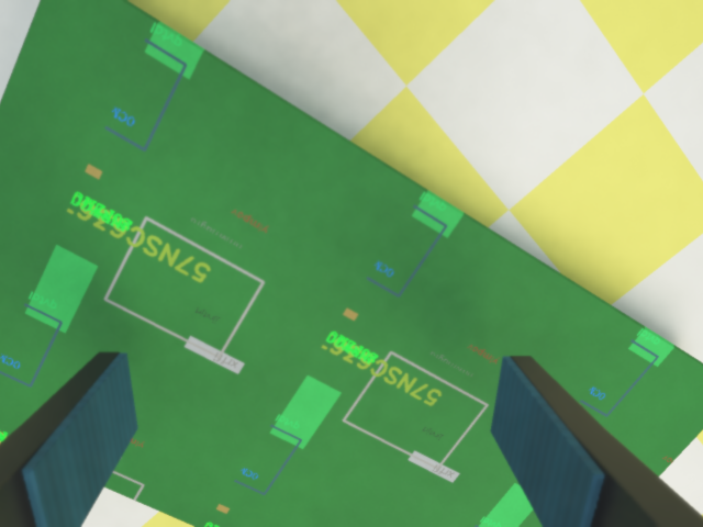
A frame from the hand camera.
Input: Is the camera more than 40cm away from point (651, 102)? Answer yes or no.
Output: no
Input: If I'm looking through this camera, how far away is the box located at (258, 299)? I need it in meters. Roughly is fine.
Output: 0.12
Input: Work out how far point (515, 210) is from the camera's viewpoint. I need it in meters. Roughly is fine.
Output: 0.15
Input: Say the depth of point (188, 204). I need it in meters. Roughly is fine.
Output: 0.12
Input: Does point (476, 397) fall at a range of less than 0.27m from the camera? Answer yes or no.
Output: yes
